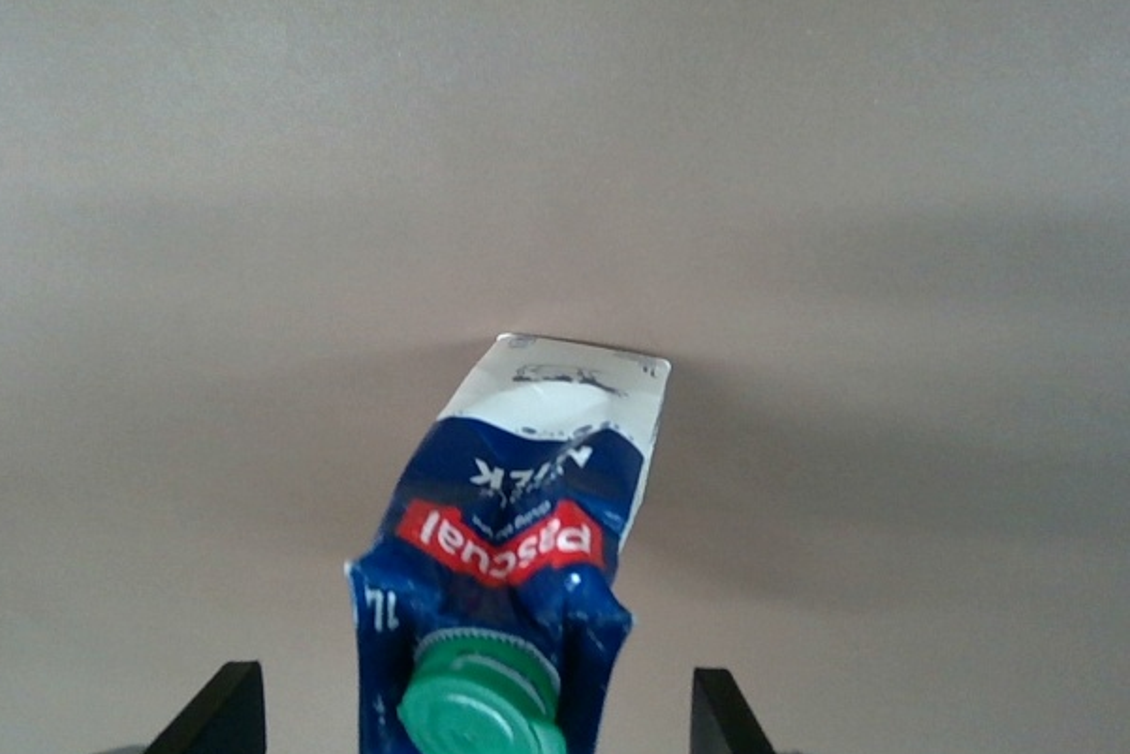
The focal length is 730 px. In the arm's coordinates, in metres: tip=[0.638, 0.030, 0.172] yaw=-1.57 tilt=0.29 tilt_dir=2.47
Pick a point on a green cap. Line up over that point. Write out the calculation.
Green cap: at (480, 700)
Going straight down, the gripper lands at: (485, 685)
Gap right in the image ≈ 0.006 m
Gap up in the image ≈ 0.019 m, after correcting for the viewing angle (in raw pixels, the point is below the landing spot)
Image right, in the arm's axes = (cos(yaw), sin(yaw)) = (cos(-1.57), sin(-1.57)) = (0.001, -1.000)
Image up, in the arm's axes = (-sin(yaw), cos(yaw)) = (1.000, 0.001)
Move = gap right * image right + gap up * image up = 0.006 * (0.001, -1.000) + 0.019 * (1.000, 0.001) = (0.019, -0.006) m
New position = tip + move = (0.638, 0.030) + (0.019, -0.006) = (0.657, 0.024) m
Distance to move = sqrt(0.019^2 + (-0.006)^2) = 0.01992 m
Lined up to begin with (within 0.02 m)? 0.01992 < 0.02, so yes
